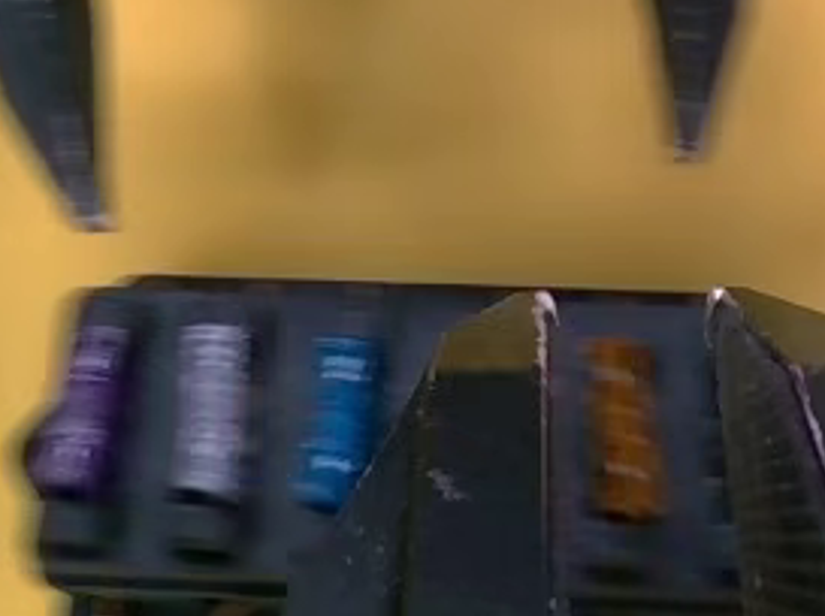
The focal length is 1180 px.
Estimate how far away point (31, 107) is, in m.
0.139
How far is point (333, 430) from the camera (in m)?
0.147
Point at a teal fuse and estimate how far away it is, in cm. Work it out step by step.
Pixel: (336, 454)
Edge pixels: (330, 510), (352, 336)
Span in the image = sqrt((352 - 330)**2 + (510 - 336)**2) = 175 px
Physical span ~ 2.2 cm
Distance from the camera = focal length * physical span / span in the image = 1180 * 2.2 / 175 = 14.8 cm
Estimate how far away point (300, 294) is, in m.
0.159
